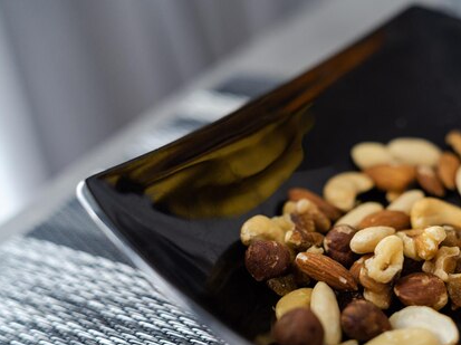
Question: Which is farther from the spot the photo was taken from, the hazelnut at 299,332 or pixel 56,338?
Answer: pixel 56,338

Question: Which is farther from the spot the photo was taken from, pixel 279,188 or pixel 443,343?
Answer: pixel 279,188

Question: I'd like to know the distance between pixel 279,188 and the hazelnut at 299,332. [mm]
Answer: 91 mm

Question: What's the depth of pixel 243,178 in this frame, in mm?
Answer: 387 mm

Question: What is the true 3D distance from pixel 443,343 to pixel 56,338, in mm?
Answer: 128 mm

